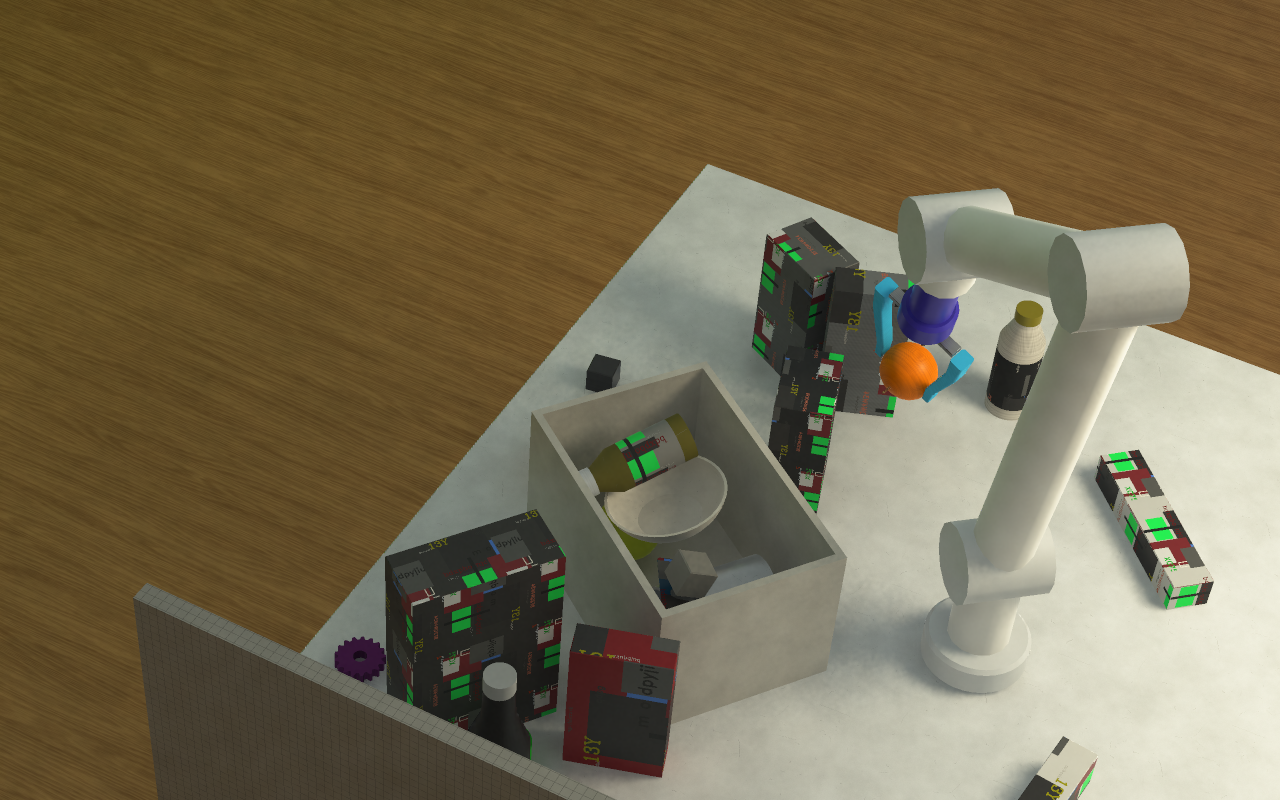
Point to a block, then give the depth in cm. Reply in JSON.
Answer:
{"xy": [691, 574], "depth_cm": 230.4}

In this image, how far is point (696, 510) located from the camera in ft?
7.95

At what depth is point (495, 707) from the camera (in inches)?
82.29

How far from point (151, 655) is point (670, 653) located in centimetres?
47.2

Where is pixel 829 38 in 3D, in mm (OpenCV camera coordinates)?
(360, -686, 4512)

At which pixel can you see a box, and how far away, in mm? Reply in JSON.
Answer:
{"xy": [805, 417], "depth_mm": 2455}

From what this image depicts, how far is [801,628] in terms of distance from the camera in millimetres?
2340

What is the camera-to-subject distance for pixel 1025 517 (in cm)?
222.2

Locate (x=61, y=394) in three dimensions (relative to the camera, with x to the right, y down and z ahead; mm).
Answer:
(-898, -9, 3687)

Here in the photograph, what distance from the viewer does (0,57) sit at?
4301 mm

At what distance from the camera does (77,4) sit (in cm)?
443.4

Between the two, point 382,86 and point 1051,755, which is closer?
point 1051,755

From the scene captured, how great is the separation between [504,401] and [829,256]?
1210 mm

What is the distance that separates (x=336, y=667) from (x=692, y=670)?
360 mm

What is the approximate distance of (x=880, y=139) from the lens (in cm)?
429.4

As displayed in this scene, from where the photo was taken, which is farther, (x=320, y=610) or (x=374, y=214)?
(x=374, y=214)

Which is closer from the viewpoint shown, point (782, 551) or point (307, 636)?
point (782, 551)

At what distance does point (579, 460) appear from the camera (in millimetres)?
2484

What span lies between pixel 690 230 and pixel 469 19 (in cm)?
170.3
